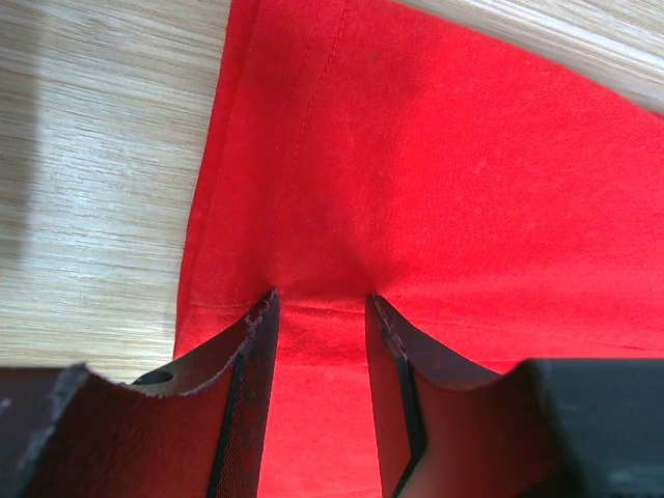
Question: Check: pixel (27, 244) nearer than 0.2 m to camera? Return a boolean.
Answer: true

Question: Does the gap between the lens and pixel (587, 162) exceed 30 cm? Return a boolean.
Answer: false

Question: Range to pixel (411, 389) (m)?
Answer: 0.075 m from the camera.

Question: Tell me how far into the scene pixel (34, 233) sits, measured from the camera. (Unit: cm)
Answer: Somewhere near 12.4 cm.

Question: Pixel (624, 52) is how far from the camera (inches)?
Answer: It's roughly 5.1 in from the lens.

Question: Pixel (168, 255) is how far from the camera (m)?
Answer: About 0.136 m.

